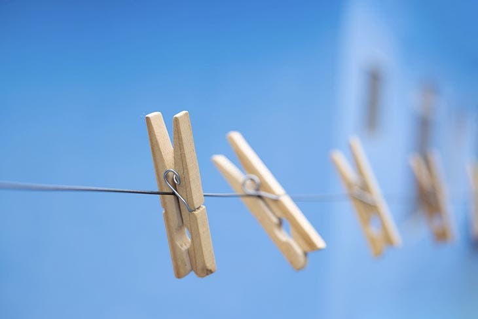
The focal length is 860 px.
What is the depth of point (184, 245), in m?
0.371
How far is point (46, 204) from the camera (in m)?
0.483
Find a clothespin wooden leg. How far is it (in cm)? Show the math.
Pixel: (168, 201)
Edge pixels: (154, 113), (184, 276)
Size in pixels = sqrt((184 - 154)^2 + (276 - 113)^2) = 166 px
True size: about 7.0 cm
Distance = focal length * true size / size in pixels = 860 * 7.0 / 166 = 36.3 cm
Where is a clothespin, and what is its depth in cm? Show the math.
Pixel: (185, 198)
Edge pixels: (160, 113), (198, 276)
Size in pixels = sqrt((198 - 160)^2 + (276 - 113)^2) = 167 px
True size: about 7.1 cm
Distance = focal length * true size / size in pixels = 860 * 7.1 / 167 = 36.6 cm
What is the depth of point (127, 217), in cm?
53.4
